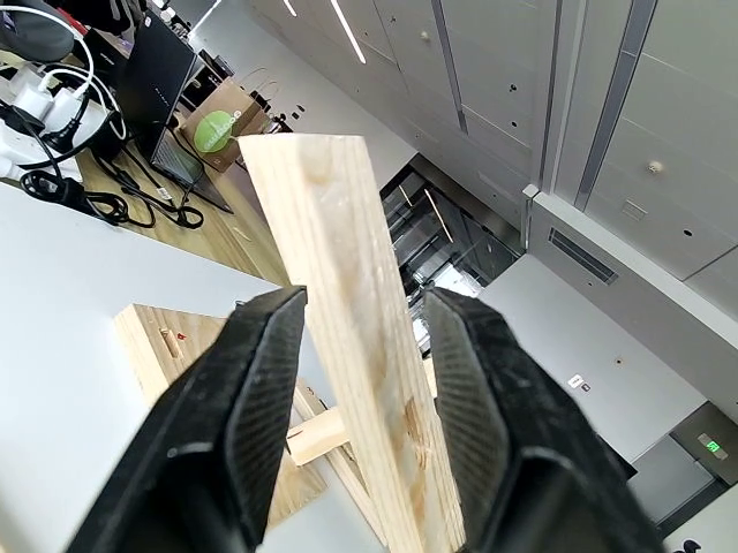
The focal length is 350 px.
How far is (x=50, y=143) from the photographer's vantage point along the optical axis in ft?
1.463

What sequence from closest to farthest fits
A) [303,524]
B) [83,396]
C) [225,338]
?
[225,338] < [83,396] < [303,524]

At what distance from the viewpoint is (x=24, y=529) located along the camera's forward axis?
184mm

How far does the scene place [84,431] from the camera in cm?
25.0

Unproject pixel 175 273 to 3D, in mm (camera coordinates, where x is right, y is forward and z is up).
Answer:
(-273, 501, 17)

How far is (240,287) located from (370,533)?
43.4 cm

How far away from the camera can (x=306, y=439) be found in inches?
14.01

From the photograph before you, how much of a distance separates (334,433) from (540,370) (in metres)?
0.323

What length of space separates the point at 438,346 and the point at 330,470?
1.399 feet

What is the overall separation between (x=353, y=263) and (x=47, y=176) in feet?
1.593

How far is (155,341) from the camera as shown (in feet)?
1.087

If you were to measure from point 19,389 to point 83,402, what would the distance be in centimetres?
4.1

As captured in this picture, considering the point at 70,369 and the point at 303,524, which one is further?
the point at 303,524

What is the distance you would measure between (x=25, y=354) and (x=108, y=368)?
0.196ft

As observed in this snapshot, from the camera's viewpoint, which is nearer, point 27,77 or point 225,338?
point 225,338

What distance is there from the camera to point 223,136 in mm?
1203

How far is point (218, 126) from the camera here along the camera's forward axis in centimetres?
121.7

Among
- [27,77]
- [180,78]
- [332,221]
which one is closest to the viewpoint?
[332,221]

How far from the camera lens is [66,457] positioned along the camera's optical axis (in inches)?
8.95

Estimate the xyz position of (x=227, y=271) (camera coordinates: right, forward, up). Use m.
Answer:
(-0.257, 0.646, 0.027)

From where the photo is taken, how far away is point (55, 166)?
16.52 inches

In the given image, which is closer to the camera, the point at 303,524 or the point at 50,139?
the point at 303,524

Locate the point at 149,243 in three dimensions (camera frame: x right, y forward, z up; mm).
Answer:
(-313, 506, 61)
